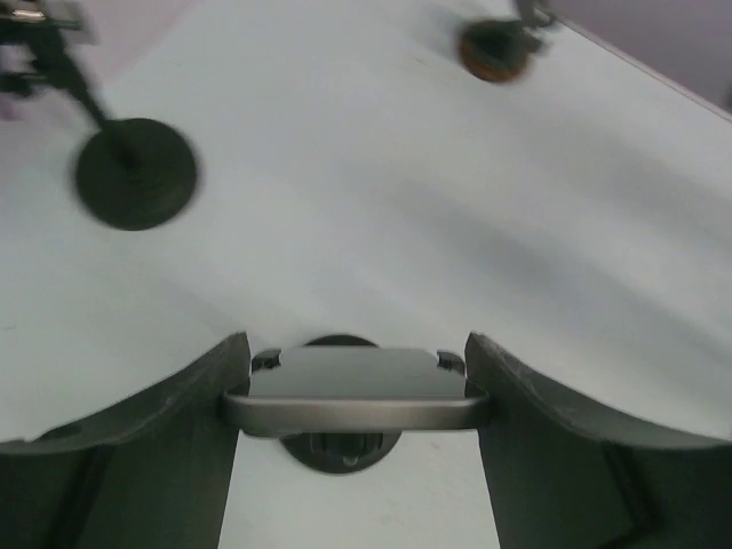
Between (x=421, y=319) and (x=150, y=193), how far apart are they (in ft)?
0.894

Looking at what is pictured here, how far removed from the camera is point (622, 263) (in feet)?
1.526

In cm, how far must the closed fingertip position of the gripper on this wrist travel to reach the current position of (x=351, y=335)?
25.5

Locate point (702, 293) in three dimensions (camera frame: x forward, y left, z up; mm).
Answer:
(468, -353, -16)

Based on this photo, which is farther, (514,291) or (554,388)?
(514,291)

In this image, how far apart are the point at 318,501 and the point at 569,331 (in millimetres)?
279

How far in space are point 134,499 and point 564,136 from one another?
542 millimetres

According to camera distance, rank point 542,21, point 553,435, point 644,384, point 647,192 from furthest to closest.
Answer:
point 647,192 > point 542,21 > point 644,384 > point 553,435

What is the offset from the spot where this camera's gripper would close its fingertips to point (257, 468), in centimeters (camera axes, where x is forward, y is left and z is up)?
(20.9, 8.9, -13.6)

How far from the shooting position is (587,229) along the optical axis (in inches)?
18.54

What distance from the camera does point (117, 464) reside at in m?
0.063

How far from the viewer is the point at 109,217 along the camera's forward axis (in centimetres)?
39.4

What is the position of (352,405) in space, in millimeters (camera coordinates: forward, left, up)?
(113, 4, -32)

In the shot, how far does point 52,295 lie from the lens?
37.5cm

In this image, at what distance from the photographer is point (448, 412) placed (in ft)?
0.378

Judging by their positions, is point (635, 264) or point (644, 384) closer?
point (644, 384)

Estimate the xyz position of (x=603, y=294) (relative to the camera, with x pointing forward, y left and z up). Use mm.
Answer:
(451, -237, -17)

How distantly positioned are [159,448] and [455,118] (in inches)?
18.92

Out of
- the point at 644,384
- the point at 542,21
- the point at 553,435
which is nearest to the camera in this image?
the point at 553,435

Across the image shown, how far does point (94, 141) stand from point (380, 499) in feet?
1.329

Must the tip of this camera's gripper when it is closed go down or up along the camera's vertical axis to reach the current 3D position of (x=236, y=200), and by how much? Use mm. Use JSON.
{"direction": "up", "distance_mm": 92}

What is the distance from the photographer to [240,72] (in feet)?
1.538

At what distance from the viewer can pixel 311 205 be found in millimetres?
435

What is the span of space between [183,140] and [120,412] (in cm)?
39.8

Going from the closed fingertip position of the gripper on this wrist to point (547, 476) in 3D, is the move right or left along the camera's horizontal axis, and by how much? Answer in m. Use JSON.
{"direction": "right", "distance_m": 0.035}

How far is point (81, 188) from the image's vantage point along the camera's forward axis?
0.397 m

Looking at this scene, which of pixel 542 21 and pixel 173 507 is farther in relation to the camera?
pixel 542 21
